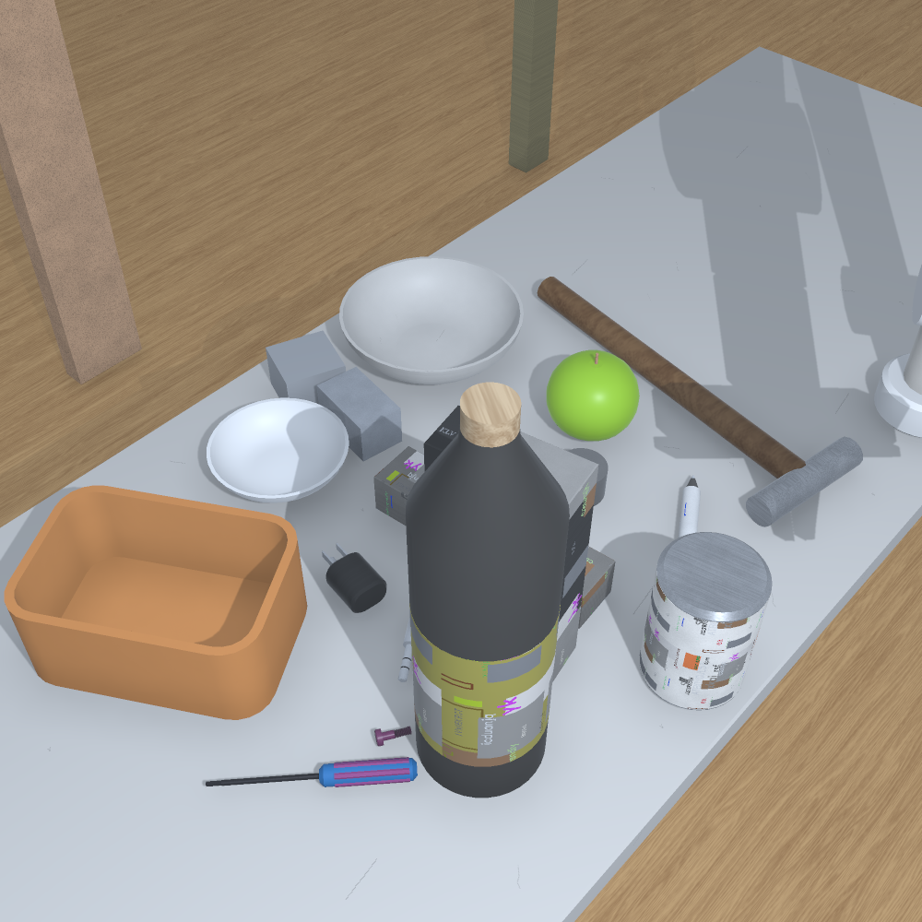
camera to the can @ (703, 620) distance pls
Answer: 73.4 centimeters.
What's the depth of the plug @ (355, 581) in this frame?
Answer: 85.5 centimeters.
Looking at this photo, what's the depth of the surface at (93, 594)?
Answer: 87.5 centimeters.
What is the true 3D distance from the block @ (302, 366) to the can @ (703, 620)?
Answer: 42.8 centimeters.
